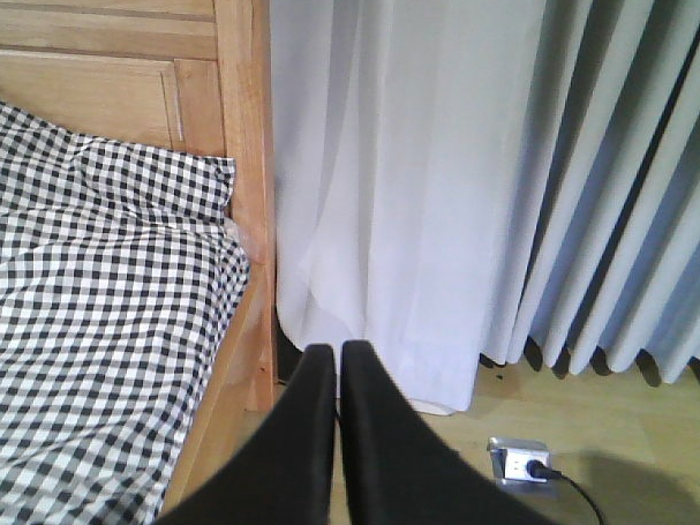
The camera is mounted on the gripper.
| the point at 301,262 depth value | 1.060 m |
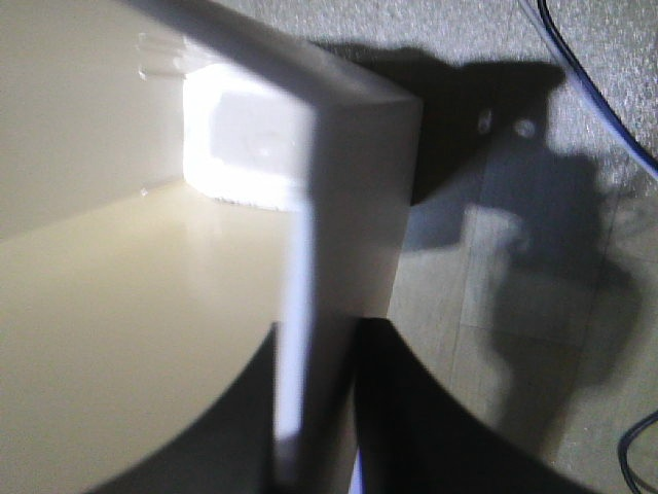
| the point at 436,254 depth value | 0.602 m |
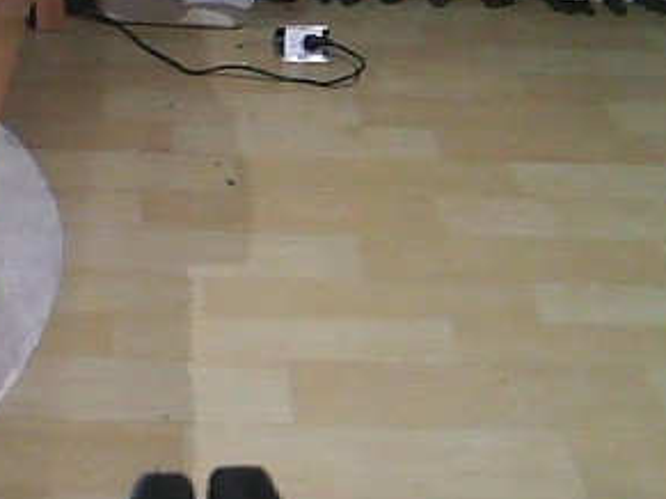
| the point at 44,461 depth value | 1.360 m |
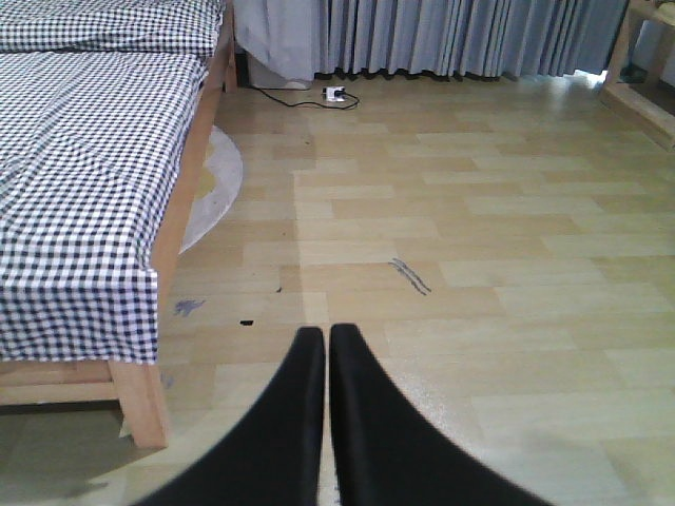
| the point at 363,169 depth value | 1.888 m |
